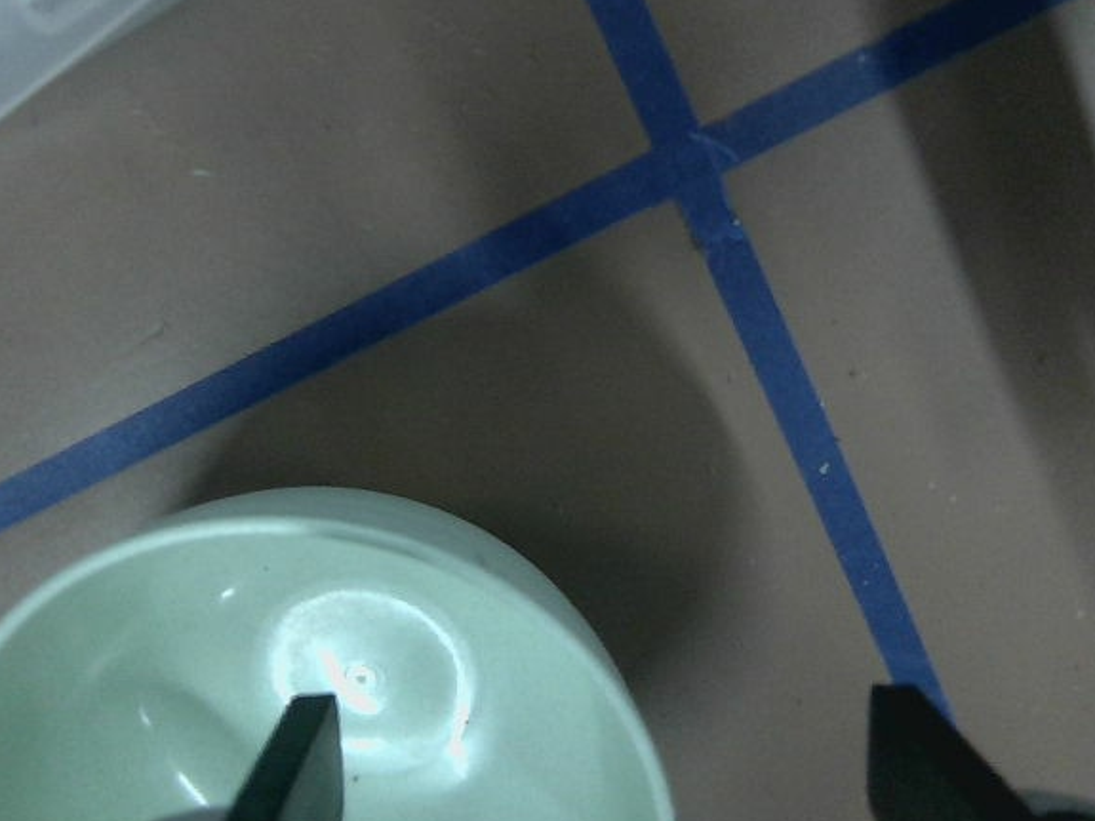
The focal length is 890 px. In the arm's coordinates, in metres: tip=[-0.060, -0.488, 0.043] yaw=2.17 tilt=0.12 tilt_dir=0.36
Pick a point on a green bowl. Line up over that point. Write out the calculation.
Green bowl: at (120, 703)
Where the gripper would land: (590, 592)
Error right in the picture ~ -0.103 m
Error up in the picture ~ -0.017 m
Picture right, in the arm's axes = (cos(yaw), sin(yaw)) = (cos(2.17), sin(2.17)) = (-0.564, 0.826)
Picture up, in the arm's axes = (-sin(yaw), cos(yaw)) = (-0.826, -0.564)
Move = error right * picture right + error up * picture up = -0.103 * (-0.564, 0.826) + (-0.017) * (-0.826, -0.564) = (0.072, -0.075) m
New position = tip + move = (-0.060, -0.488) + (0.072, -0.075) = (0.012, -0.563) m
Length of the move = sqrt(0.072**2 + (-0.075)**2) = 0.104 m
Lined up already (within 0.02 m)? 0.104 >= 0.02, so no
